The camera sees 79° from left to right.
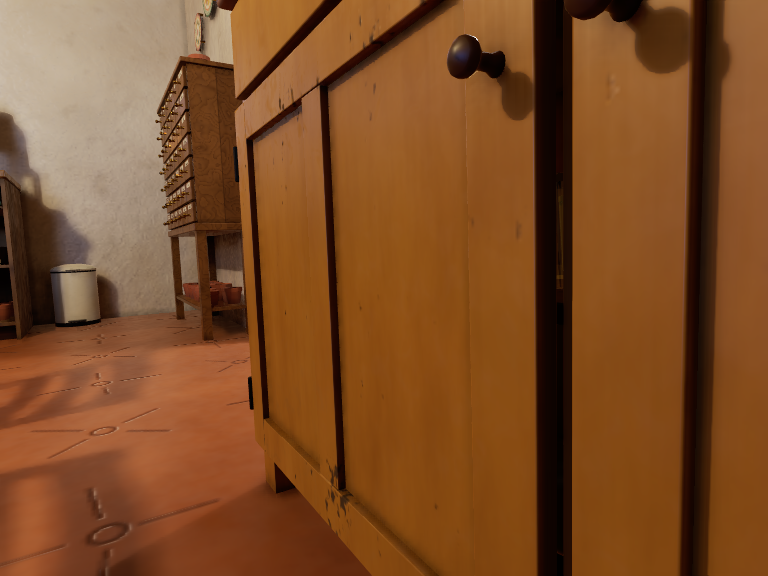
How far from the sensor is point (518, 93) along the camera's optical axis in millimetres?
279

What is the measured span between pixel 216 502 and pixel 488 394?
2.272 ft

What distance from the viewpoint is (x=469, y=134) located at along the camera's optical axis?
31.8cm

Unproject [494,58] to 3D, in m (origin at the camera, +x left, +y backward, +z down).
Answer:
(-0.067, -0.284, -0.139)

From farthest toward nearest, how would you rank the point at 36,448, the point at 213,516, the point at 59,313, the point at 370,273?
the point at 59,313, the point at 36,448, the point at 213,516, the point at 370,273

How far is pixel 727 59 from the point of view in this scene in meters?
0.20

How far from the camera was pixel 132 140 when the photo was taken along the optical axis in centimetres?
327.0

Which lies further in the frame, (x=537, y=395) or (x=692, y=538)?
(x=537, y=395)

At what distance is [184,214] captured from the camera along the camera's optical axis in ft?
7.52

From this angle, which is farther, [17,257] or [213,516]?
[17,257]

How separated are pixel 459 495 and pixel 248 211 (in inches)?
22.61

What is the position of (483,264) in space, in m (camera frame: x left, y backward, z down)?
(-0.067, -0.316, -0.016)

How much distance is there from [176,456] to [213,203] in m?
1.54

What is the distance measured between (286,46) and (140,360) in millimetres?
1717

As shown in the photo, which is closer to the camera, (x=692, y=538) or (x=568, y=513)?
(x=692, y=538)

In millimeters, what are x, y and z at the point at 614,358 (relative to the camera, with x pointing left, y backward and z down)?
(-118, -240, 36)

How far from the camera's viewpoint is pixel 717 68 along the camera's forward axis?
201 millimetres

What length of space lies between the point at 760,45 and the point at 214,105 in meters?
2.43

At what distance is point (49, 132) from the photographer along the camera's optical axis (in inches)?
119.04

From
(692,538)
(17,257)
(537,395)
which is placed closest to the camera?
(692,538)

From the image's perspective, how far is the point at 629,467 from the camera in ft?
0.78

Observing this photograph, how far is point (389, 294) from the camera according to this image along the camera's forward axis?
1.450 feet

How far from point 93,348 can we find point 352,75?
226.8 centimetres
